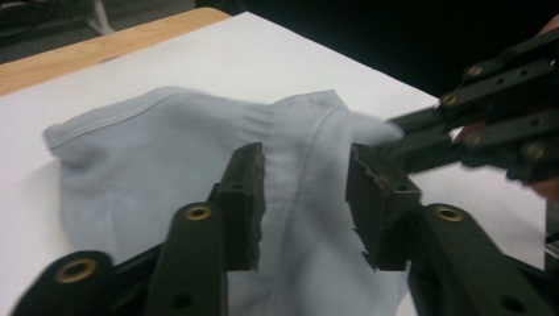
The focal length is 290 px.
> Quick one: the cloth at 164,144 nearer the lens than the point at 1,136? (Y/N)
Y
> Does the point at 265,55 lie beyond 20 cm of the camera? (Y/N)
Y
